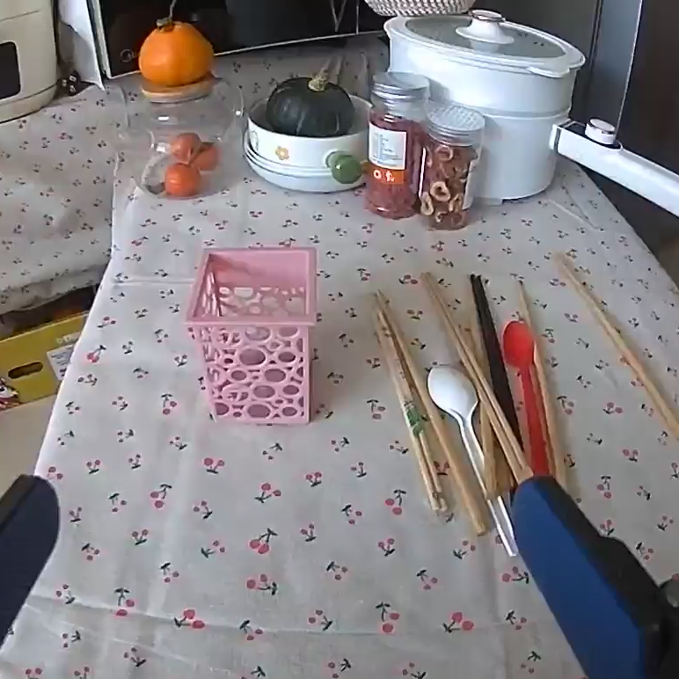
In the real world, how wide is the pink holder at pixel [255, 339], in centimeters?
7.2 centimeters
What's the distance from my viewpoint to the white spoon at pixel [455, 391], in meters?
0.367 meters
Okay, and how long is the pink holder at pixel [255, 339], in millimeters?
119 millimeters
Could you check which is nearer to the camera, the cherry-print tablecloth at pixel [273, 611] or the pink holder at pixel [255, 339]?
the cherry-print tablecloth
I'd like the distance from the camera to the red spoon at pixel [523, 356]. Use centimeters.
40.1 centimeters
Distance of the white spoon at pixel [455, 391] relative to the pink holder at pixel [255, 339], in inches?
5.9 inches
